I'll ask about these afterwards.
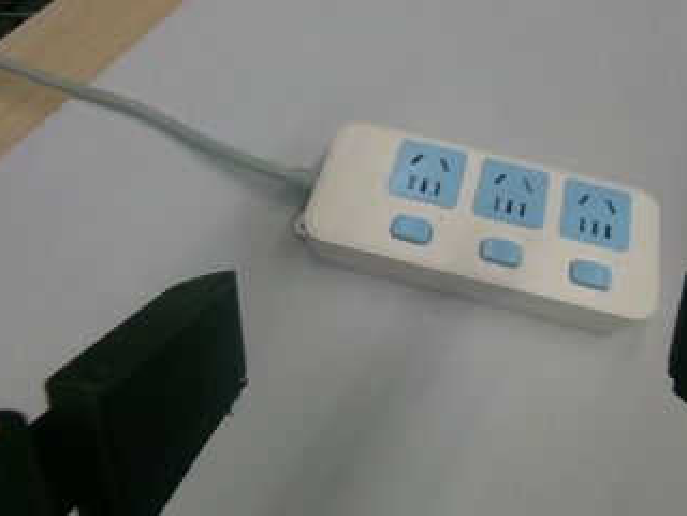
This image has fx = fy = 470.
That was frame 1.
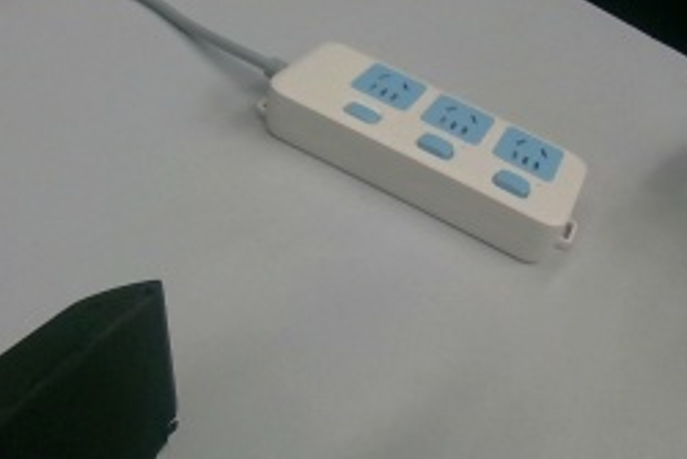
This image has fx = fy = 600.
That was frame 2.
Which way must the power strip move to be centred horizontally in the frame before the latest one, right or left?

Left

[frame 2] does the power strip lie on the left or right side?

Right

